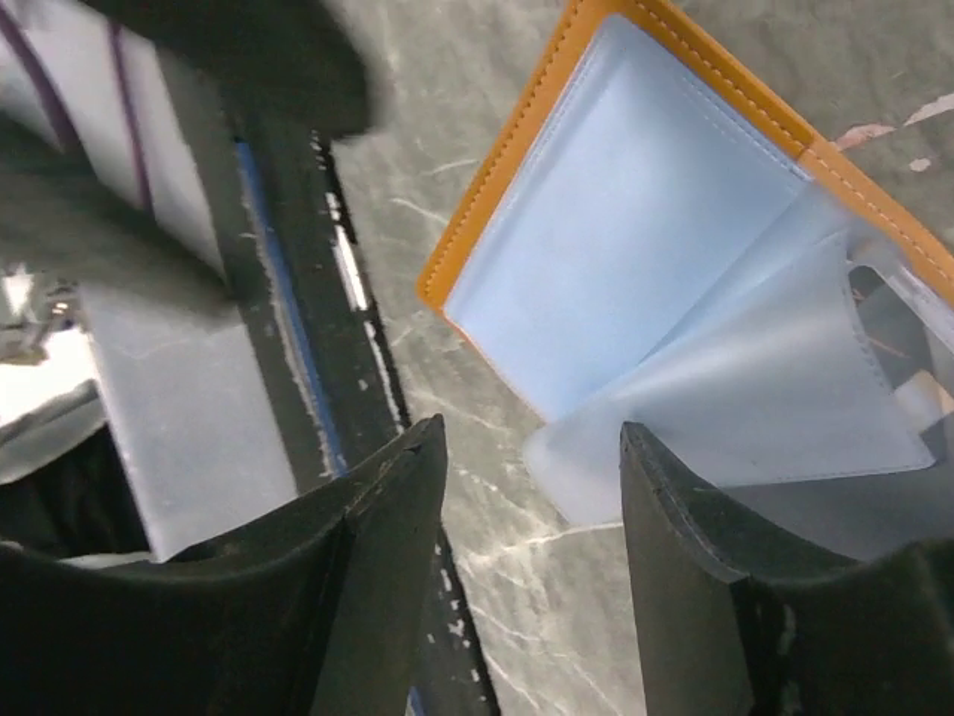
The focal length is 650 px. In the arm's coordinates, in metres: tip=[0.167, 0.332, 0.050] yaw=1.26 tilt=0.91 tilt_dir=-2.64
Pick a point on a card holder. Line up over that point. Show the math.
Card holder: at (667, 231)
Going straight down, the gripper lands at: (591, 410)
Gap right in the image ~ 0.019 m
Gap up in the image ~ 0.046 m
Image right, in the arm's axes = (cos(yaw), sin(yaw)) = (cos(1.26), sin(1.26)) = (0.306, 0.952)
Image up, in the arm's axes = (-sin(yaw), cos(yaw)) = (-0.952, 0.306)
Move = gap right * image right + gap up * image up = 0.019 * (0.306, 0.952) + 0.046 * (-0.952, 0.306) = (-0.038, 0.032) m
Target = tip + move = (0.167, 0.332) + (-0.038, 0.032) = (0.129, 0.364) m
Distance to move = sqrt((-0.038)**2 + 0.032**2) = 0.050 m
Already lined up (within 0.02 m)? 0.050 >= 0.02, so no
